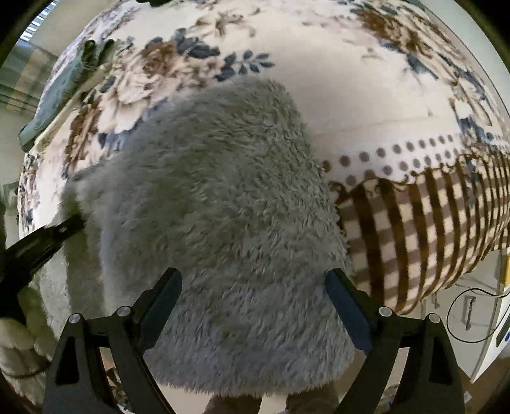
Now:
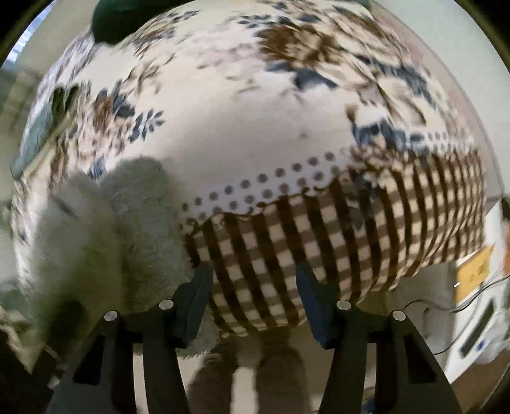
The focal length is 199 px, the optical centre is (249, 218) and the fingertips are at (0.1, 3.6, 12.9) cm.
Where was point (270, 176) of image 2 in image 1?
[415, 146]
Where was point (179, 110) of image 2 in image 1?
[293, 58]
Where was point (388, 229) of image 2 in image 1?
[484, 211]
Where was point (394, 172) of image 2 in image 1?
[484, 162]
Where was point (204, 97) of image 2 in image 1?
[323, 52]
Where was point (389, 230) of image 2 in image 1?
[484, 212]
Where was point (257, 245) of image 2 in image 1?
[412, 217]
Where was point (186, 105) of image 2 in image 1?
[303, 53]
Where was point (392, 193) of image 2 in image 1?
[485, 180]
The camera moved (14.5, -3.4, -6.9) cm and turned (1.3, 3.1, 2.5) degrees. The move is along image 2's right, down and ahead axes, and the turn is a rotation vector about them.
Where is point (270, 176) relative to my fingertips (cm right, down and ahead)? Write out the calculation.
In image 1: (415, 146)
Lens distortion: too large to triangulate
Estimated depth: about 22.7 cm
Right of the camera = (x - centre x) * depth / focal length = (270 - 249) * 22.7 / 199 = 2.4 cm
Down from the camera = (y - centre y) * depth / focal length = (176 - 218) * 22.7 / 199 = -4.8 cm
Offset = (right, down, depth) - fingertips = (2.4, -4.8, 22.7) - (0.1, 3.6, 12.9) = (2.3, -8.4, 9.8) cm
If I closed now, would that point be between the fingertips? no
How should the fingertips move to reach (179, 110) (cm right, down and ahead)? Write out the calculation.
In image 1: (293, 58)
Lens distortion: too large to triangulate
Estimated depth: about 25.6 cm
Right of the camera: about -10.7 cm
Down from the camera: about -16.4 cm
Offset = (right, down, depth) - fingertips = (-10.7, -16.4, 25.6) - (0.1, 3.6, 12.9) = (-10.8, -20.0, 12.7) cm
If I closed now, would that point be between the fingertips? no
